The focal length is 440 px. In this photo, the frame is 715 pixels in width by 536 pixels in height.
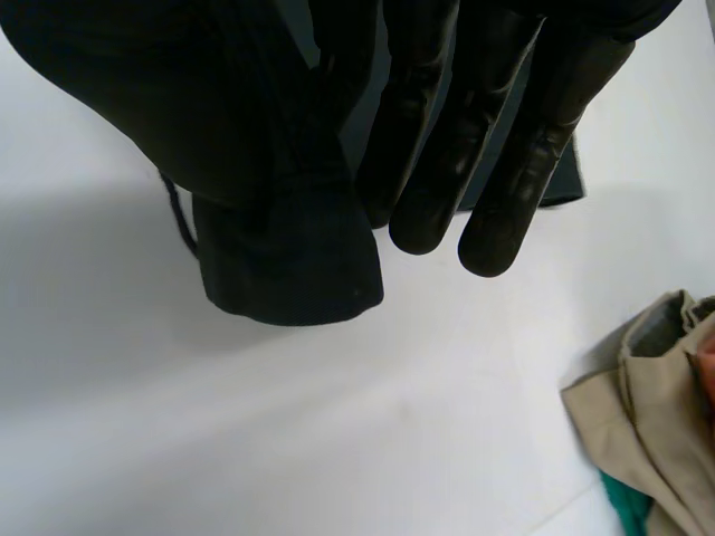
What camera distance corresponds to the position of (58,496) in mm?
180

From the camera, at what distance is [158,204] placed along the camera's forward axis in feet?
0.70

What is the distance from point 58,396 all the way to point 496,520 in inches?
10.99

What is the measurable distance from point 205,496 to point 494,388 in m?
0.20

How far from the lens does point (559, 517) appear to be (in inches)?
13.14

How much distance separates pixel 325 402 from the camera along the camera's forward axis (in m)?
0.25

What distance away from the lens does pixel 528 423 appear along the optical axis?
32.8 cm

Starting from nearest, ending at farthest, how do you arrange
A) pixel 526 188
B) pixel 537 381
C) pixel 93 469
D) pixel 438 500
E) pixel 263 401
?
pixel 526 188 < pixel 93 469 < pixel 263 401 < pixel 438 500 < pixel 537 381

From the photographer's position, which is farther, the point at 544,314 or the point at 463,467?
the point at 544,314

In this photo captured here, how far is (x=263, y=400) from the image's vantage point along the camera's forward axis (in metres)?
0.23

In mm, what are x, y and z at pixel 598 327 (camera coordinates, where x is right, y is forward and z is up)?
(216, 387, -56)

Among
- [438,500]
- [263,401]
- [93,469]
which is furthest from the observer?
[438,500]

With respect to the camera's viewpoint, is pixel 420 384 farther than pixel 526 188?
Yes

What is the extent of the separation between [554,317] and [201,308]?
27.7cm

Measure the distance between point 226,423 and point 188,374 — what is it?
0.103 feet

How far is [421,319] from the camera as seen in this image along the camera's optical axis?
0.29 m

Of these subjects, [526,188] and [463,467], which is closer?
[526,188]

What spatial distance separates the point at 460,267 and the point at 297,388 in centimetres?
14.4

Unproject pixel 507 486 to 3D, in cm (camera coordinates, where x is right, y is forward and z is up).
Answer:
(10.9, 31.0, -15.8)

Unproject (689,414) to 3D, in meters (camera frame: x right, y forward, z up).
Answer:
(0.234, 0.303, -0.105)

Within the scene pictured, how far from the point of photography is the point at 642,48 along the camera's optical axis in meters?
0.49

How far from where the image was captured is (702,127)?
56.0 cm

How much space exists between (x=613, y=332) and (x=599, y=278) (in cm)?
5.1
